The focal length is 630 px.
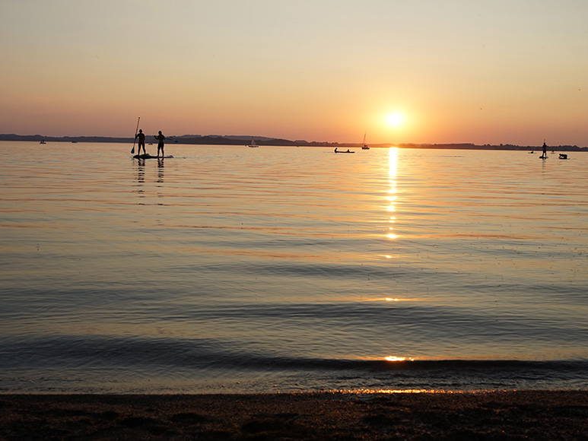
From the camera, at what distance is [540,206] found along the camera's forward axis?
1054 inches

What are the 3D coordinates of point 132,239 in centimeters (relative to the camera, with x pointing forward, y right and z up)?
(1601, -413, -50)

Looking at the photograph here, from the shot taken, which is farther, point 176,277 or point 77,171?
point 77,171

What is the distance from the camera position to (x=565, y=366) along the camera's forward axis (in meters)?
7.63

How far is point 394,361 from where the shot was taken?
764 centimetres

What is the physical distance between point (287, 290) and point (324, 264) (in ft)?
8.08

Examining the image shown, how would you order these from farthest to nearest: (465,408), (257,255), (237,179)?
(237,179) → (257,255) → (465,408)

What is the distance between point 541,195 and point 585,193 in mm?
3254

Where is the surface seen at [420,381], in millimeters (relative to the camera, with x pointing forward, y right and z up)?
(7006, 1403, -1790)

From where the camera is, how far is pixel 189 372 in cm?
725

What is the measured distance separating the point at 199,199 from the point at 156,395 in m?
21.3

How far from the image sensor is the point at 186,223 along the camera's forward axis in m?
19.4

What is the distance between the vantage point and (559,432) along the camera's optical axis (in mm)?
5448

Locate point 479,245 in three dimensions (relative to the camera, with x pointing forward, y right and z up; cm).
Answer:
(1632, 480, -64)

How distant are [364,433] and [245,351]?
2.87 m

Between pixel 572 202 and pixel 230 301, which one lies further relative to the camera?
pixel 572 202

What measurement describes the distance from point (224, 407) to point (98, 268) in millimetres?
7445

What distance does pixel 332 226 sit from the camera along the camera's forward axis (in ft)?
65.1

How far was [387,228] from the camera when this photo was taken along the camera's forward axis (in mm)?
19492

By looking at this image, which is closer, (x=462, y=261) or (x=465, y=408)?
(x=465, y=408)

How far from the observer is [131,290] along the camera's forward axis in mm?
10944

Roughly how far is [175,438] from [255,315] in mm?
4519

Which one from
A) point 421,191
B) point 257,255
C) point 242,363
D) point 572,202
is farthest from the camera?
point 421,191
